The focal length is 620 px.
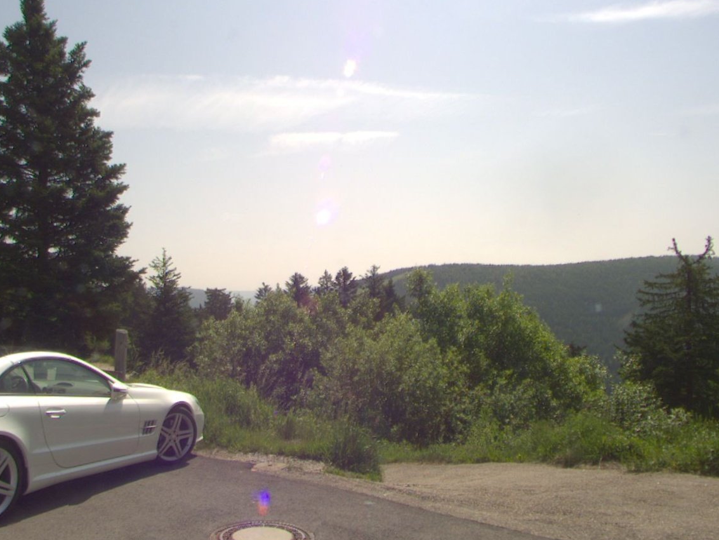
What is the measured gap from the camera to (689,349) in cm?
5715

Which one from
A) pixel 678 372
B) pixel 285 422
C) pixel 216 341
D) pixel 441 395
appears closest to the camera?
pixel 285 422

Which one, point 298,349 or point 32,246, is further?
point 298,349

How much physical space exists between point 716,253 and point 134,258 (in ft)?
168

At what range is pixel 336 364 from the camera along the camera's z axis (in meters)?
15.9

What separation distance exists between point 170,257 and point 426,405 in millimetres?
19596

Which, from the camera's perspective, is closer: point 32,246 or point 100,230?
point 32,246

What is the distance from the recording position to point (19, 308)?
1806 cm

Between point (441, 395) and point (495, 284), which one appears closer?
point (441, 395)

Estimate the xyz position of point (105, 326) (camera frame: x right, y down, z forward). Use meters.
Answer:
(-7.54, 1.60, 17.72)

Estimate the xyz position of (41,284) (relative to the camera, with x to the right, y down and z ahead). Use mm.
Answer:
(-9134, 385, 17035)

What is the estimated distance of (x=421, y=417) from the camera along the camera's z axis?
559 inches

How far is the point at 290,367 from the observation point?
22.2m

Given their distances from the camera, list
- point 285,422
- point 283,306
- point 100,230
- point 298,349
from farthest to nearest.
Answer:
point 283,306
point 298,349
point 100,230
point 285,422

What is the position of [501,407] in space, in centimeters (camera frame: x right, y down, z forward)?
(328, 310, 1485)

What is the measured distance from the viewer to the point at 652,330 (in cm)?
5398

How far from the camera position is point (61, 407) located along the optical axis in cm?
509

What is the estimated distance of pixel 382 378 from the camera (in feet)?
48.0

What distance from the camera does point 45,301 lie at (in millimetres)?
16393

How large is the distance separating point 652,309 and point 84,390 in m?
58.5

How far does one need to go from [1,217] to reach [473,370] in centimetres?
1469

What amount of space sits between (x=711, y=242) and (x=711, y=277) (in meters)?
3.14

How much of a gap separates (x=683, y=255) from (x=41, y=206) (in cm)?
5345
